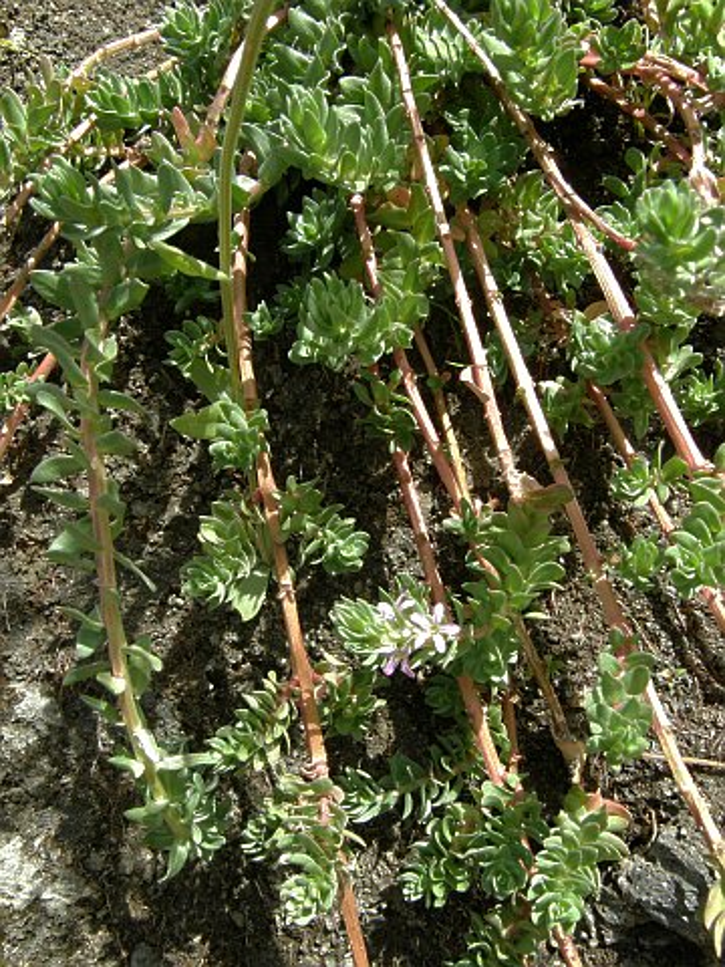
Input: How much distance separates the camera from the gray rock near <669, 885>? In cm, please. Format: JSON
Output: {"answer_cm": 39.2}
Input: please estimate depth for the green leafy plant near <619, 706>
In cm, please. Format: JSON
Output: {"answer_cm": 35.2}
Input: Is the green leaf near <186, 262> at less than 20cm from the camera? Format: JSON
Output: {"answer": false}
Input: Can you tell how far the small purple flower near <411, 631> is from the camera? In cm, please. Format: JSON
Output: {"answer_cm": 35.9}
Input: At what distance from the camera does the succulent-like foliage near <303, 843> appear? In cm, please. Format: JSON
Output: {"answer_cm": 35.1}
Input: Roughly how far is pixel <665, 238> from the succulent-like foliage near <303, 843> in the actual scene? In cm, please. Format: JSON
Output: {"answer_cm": 14.0}
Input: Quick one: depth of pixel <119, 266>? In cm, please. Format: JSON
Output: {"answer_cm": 37.0}
